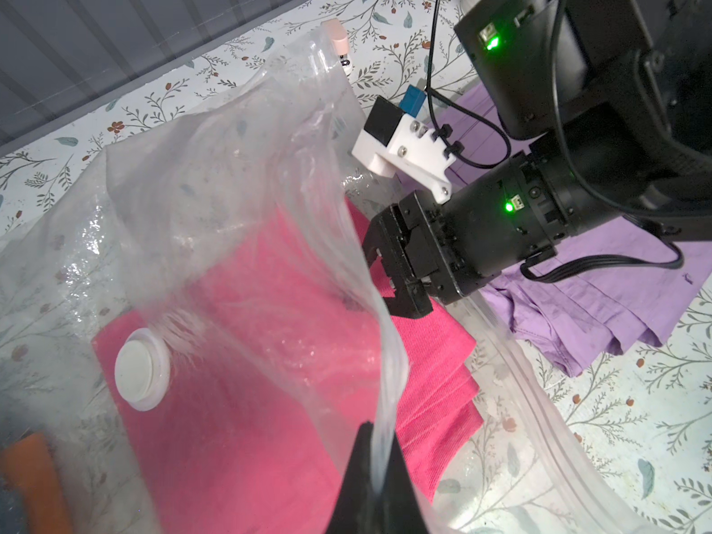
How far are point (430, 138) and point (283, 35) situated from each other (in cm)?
33.6

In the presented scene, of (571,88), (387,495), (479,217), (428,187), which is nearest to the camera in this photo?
(387,495)

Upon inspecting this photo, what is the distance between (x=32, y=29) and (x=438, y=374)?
21.45 inches

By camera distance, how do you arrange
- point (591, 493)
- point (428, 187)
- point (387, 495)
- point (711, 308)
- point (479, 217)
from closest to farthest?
1. point (387, 495)
2. point (479, 217)
3. point (428, 187)
4. point (591, 493)
5. point (711, 308)

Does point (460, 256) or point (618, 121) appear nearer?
point (618, 121)

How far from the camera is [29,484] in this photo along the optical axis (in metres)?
0.255

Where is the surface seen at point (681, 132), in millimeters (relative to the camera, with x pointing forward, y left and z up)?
(110, -128, 49)

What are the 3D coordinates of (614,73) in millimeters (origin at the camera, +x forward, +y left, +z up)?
(108, -98, 69)

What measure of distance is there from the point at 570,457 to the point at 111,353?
1.377ft

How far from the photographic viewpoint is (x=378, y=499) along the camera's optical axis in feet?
0.219

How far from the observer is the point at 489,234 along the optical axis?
0.546ft

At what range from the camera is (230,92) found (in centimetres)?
38.9

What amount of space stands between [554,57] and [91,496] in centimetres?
42.3

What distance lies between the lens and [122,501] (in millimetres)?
264

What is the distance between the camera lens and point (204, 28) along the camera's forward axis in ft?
1.434

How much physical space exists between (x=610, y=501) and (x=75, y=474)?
450 millimetres

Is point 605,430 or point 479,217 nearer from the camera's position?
point 479,217

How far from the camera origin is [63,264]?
0.334m

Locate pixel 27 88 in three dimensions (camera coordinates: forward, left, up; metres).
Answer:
(0.388, 0.395, 0.202)

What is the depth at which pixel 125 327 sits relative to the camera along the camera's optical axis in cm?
30.3

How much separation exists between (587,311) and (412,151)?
0.209 metres

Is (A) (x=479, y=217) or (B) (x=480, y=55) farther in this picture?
(A) (x=479, y=217)

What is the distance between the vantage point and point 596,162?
132 millimetres
